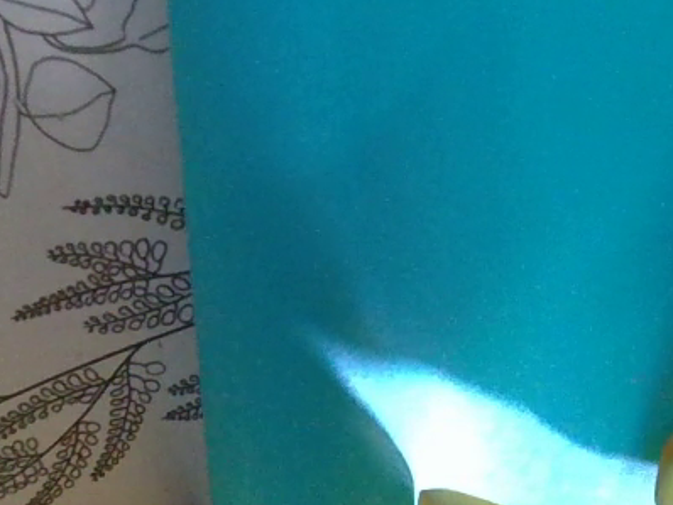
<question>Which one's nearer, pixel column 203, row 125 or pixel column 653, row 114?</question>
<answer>Pixel column 203, row 125.</answer>
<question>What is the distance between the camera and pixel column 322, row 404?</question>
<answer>8.5 cm.</answer>
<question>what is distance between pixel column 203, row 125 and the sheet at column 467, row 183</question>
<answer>3.4 cm.</answer>
